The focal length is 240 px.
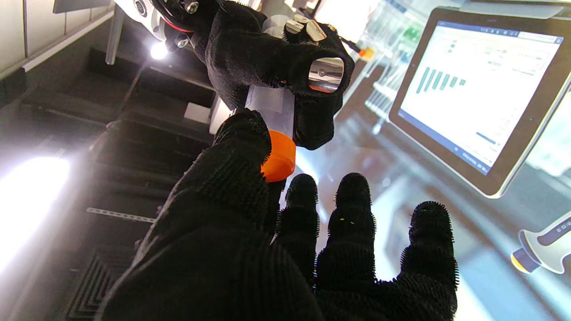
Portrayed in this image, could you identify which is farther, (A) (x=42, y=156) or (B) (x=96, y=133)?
(B) (x=96, y=133)

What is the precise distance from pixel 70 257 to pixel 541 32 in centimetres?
295.5

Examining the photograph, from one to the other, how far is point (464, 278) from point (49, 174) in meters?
3.19

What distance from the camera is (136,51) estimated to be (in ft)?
14.95

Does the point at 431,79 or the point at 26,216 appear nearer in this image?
the point at 431,79

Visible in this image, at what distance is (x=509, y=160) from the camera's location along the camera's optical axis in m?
0.51

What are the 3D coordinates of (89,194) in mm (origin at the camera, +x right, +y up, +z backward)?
(-2126, -384, -2666)

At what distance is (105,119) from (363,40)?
12.147 feet

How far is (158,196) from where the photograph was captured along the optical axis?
3.11 meters

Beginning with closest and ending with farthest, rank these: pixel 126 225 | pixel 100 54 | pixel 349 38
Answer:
pixel 349 38 → pixel 126 225 → pixel 100 54

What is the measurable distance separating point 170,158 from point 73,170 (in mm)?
1303

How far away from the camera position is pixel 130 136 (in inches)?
140.49

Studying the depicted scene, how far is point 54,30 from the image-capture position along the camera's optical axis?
325.5cm

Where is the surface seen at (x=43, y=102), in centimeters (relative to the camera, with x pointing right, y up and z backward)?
(-303.0, 72.0, -303.7)

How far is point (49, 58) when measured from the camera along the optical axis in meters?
3.21

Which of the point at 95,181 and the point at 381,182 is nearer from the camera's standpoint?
the point at 381,182

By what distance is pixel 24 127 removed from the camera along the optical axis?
2973mm

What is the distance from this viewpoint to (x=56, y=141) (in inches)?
120.55

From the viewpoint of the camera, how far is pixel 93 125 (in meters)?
3.28

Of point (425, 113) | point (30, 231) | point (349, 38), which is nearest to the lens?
point (425, 113)

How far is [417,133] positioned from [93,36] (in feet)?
17.65

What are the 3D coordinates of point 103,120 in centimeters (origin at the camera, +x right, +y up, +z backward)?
(-248.7, 55.0, -336.4)

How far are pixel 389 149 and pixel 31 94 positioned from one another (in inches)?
166.65
